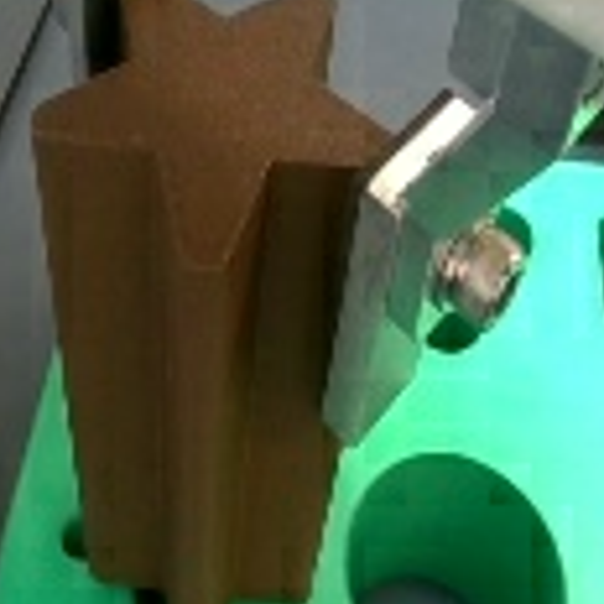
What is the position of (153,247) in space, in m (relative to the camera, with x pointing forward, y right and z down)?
(0.126, -0.023, -0.006)

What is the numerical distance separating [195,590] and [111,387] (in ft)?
0.121

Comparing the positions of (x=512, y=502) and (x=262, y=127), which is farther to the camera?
(x=512, y=502)

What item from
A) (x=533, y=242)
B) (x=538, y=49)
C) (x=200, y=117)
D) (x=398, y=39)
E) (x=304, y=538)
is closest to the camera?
(x=538, y=49)

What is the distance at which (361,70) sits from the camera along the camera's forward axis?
38.8cm

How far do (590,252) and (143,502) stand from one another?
162mm

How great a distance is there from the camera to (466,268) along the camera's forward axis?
0.117 m

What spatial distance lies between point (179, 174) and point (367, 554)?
0.132 metres

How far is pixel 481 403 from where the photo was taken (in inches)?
9.03

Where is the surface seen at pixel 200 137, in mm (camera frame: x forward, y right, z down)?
(124, -15, -18)

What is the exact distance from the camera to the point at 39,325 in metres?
0.296

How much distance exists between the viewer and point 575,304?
250 millimetres

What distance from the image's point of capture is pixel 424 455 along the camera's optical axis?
220 mm

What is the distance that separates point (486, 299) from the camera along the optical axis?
4.59 inches

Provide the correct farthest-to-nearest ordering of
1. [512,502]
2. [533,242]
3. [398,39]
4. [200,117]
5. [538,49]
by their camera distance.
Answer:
[398,39] → [533,242] → [512,502] → [200,117] → [538,49]

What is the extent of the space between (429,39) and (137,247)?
300 mm

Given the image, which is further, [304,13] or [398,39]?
[398,39]

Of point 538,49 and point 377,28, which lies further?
point 377,28

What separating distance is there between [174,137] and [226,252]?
1.9cm

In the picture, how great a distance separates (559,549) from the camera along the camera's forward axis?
207 mm

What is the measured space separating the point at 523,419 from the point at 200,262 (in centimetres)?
14.0

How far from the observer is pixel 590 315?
24.9cm

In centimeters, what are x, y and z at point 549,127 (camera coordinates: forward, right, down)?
(10.9, 3.0, -1.6)
